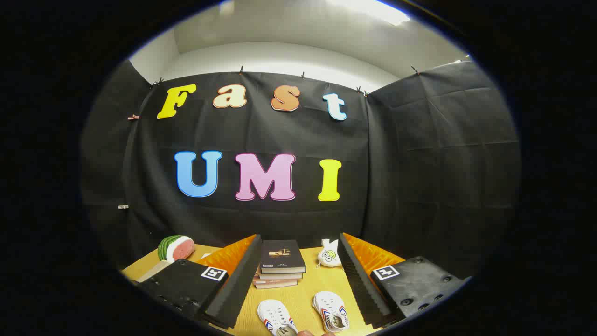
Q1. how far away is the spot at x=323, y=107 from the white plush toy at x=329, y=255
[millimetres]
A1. 1082

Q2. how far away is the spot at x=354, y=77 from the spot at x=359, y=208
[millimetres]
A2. 1405

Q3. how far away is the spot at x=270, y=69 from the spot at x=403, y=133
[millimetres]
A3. 1165

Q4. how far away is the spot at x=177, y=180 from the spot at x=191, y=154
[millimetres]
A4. 222

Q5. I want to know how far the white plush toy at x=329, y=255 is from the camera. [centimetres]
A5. 57.7

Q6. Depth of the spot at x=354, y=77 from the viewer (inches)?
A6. 45.7

